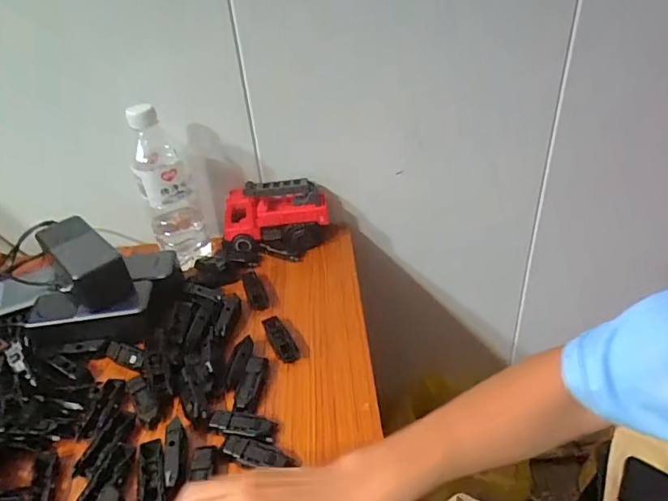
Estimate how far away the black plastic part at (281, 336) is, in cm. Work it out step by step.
Endpoints: (269, 317), (294, 362)
Physical span ≈ 5.6 cm
Apparent span = sqrt((294 - 269)^2 + (362 - 317)^2) = 51 px
Focal length ≈ 490 px
Distance = focal length * physical span / apparent span = 490 * 5.6 / 51 = 53.8 cm
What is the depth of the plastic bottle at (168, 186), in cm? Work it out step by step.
Endpoints: (138, 103), (193, 265)
Physical span ≈ 21.1 cm
Apparent span = sqrt((193 - 138)^2 + (265 - 103)^2) = 171 px
Distance = focal length * physical span / apparent span = 490 * 21.1 / 171 = 60.5 cm
